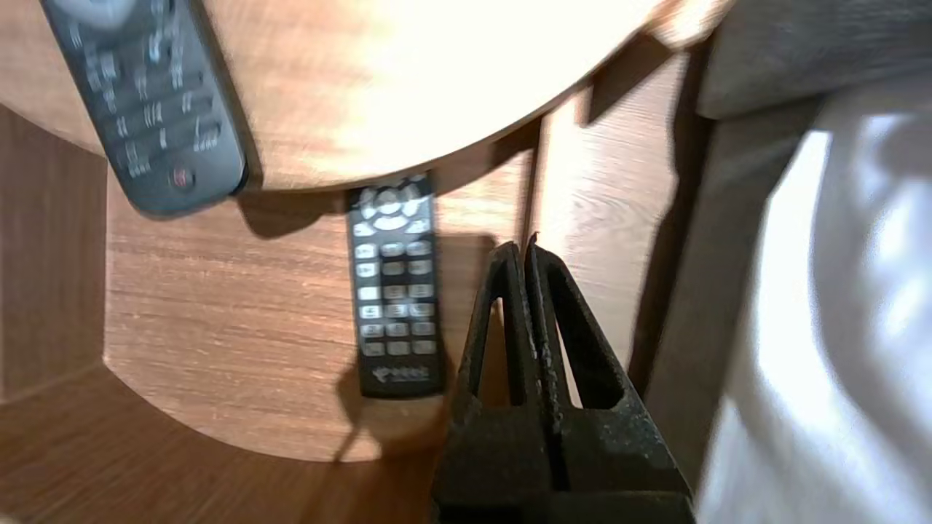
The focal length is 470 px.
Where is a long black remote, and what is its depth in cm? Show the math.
Pixel: (146, 102)
Edge pixels: (89, 117), (224, 63)
Size in pixels = √((224 - 89)² + (117 - 63)²) = 145 px
True size ≈ 4.9 cm
Distance = focal length · true size / size in pixels = 470 · 4.9 / 145 = 15.9 cm
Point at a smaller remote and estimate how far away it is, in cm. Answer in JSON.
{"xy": [393, 291], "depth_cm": 27.8}
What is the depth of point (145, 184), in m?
0.164
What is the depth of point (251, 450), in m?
0.298
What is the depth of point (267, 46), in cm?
17.6
